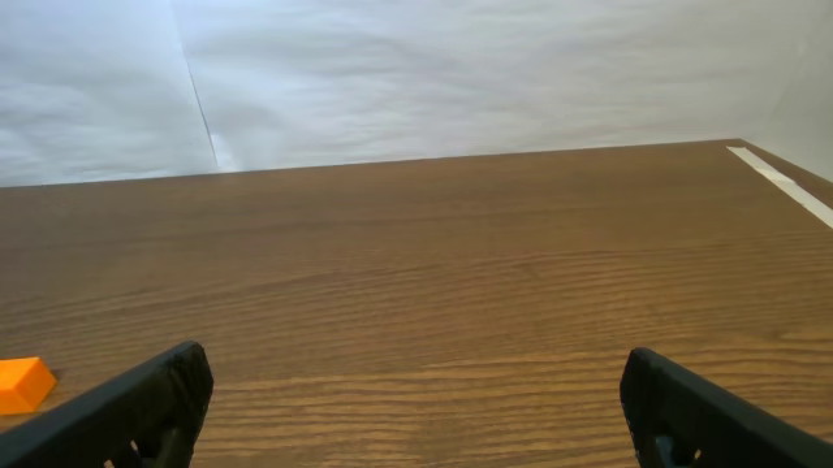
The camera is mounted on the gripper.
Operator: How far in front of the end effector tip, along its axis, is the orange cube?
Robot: 10.0 centimeters
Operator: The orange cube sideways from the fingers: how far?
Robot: left by 27.0 centimeters
